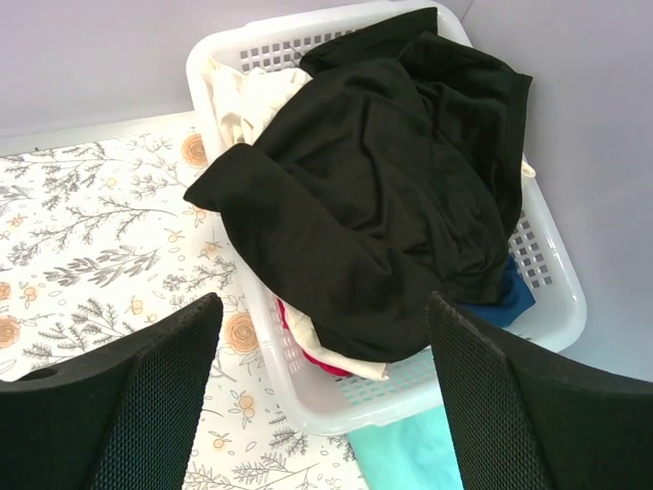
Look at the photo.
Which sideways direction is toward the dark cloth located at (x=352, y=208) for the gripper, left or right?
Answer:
Right
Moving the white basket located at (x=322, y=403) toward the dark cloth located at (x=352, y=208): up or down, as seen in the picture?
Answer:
Up
